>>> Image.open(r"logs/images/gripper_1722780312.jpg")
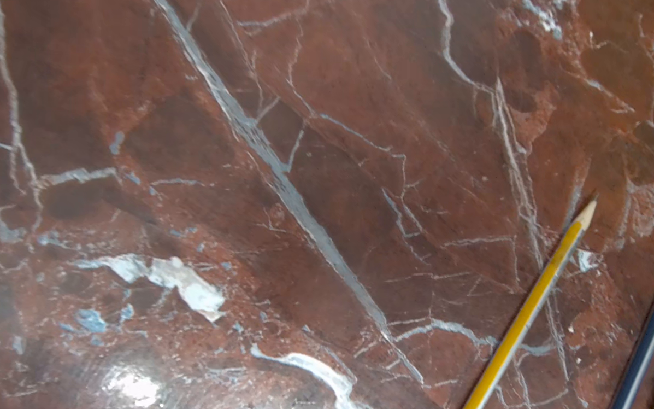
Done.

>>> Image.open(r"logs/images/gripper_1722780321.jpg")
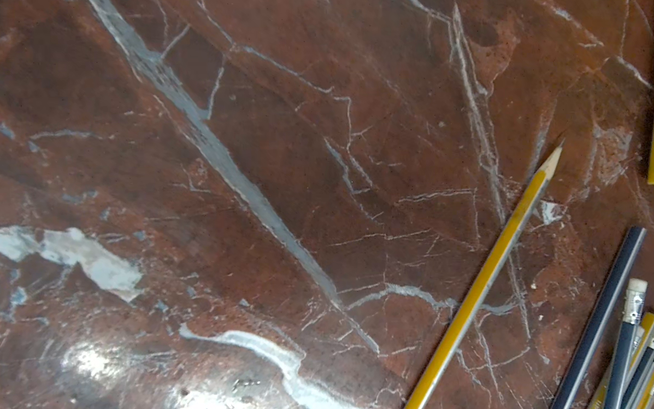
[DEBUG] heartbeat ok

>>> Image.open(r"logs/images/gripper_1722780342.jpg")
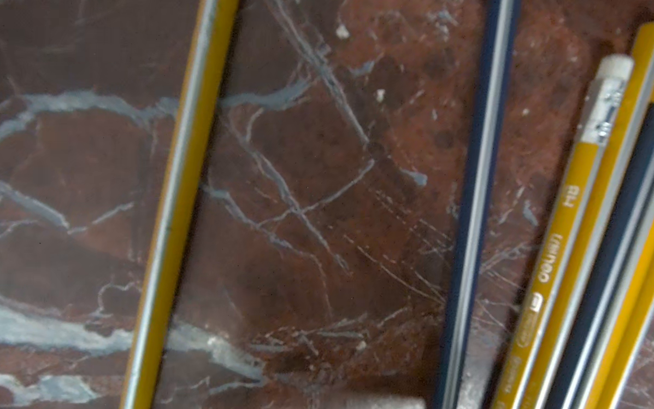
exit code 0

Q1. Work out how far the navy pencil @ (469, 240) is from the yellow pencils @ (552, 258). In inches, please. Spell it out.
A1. One inch

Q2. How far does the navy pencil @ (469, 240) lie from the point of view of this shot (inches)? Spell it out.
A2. Four inches

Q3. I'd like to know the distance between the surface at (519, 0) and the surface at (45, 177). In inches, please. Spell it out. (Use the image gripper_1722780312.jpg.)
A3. Eight inches

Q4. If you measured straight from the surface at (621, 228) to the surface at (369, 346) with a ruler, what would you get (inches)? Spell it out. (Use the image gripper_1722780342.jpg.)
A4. Three inches

